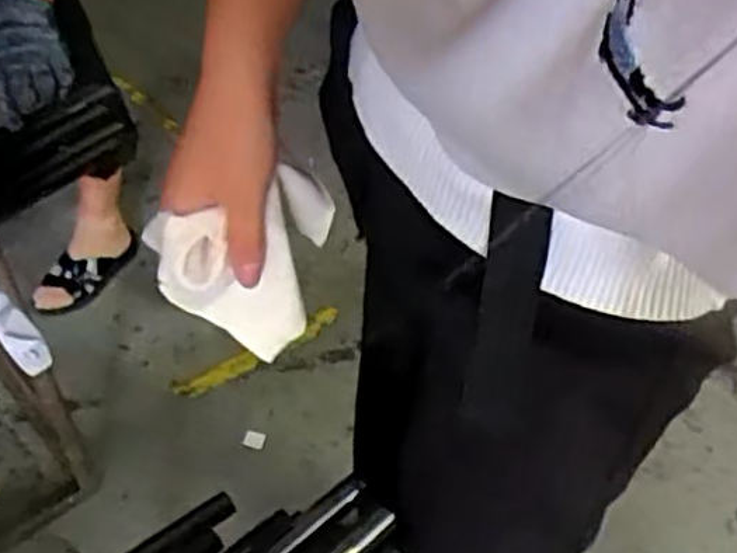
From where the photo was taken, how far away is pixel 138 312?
4.878 ft

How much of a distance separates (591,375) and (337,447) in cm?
84.4

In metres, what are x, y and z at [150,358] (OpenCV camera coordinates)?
(-0.347, 0.131, 1.375)

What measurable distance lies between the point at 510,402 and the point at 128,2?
1.769m

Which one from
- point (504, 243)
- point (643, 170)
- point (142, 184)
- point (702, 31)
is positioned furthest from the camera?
point (142, 184)

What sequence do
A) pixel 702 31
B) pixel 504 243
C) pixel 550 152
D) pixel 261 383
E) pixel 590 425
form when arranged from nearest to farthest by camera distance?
pixel 702 31, pixel 550 152, pixel 504 243, pixel 590 425, pixel 261 383

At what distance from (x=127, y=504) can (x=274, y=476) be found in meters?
0.212

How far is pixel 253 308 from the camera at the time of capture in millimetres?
529

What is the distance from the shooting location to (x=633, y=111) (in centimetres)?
21.9

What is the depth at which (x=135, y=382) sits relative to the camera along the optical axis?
4.448 ft

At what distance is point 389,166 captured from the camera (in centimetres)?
51.2

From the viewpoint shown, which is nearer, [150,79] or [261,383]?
[261,383]

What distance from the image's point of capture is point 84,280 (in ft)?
4.825

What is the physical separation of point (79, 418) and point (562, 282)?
0.979 metres

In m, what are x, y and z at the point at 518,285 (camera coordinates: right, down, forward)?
(0.078, 0.005, 0.471)

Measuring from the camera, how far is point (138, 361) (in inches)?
55.74

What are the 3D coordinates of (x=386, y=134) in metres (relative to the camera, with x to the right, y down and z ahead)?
(0.009, -0.080, 0.504)

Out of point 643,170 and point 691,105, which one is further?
point 643,170

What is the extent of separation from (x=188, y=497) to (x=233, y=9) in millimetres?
904

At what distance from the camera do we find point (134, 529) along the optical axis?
3.832ft

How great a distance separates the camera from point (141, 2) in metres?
2.038

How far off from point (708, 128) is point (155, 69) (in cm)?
188.5

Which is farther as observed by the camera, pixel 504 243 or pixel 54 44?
pixel 54 44
